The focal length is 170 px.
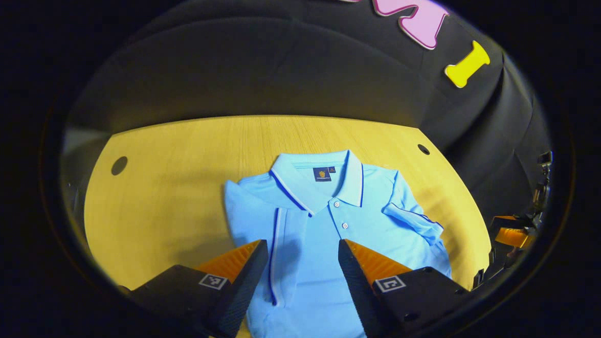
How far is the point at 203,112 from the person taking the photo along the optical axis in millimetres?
268

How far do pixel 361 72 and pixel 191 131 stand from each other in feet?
1.193

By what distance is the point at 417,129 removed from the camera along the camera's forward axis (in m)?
0.536

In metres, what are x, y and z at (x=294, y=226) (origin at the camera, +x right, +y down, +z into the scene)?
(-0.008, 0.084, 0.198)

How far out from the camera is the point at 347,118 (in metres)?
0.414

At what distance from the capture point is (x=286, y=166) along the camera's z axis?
0.862ft

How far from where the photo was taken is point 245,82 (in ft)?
0.743

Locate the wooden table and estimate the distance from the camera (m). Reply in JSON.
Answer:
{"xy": [174, 187], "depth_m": 0.202}

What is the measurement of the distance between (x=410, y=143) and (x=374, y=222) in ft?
1.205

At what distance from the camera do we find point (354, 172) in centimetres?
27.9

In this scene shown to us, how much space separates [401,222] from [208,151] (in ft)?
1.199

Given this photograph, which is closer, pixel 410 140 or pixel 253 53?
pixel 253 53

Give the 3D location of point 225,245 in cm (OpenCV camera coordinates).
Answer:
(-9.4, 10.6, 16.6)

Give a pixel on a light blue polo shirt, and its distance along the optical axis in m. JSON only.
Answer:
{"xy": [332, 216], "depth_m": 0.218}

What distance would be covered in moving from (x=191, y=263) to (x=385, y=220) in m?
0.291

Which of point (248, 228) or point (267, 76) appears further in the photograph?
point (267, 76)

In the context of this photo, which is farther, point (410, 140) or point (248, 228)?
point (410, 140)

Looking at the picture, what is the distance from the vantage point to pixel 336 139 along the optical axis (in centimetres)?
34.7

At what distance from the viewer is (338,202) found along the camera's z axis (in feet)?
0.771
